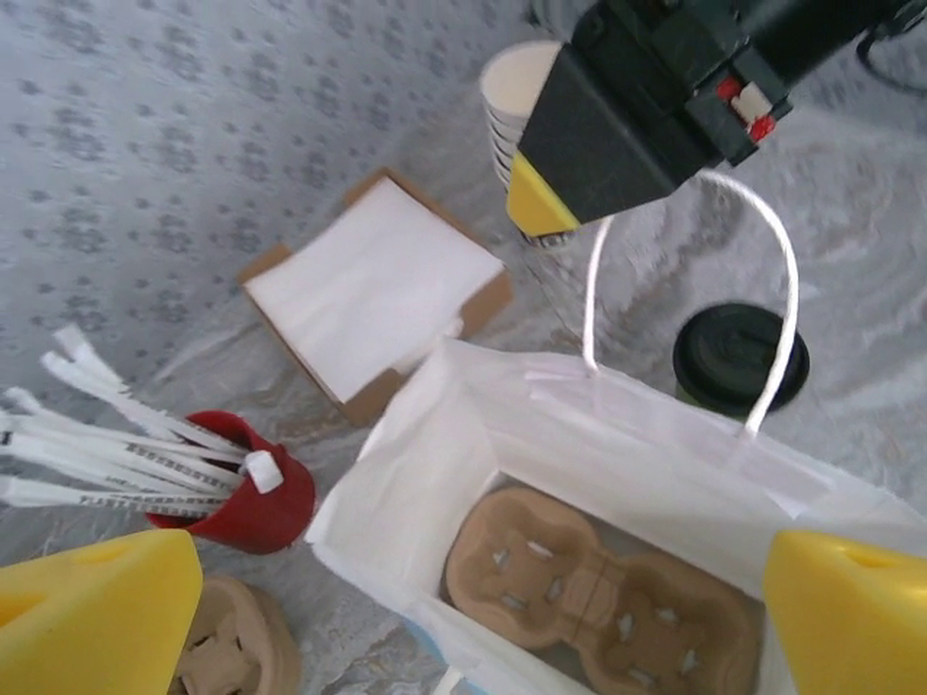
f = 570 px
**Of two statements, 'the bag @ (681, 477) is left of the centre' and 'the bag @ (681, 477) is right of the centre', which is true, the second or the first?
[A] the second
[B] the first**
A

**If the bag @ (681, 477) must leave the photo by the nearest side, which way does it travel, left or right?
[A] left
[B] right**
B

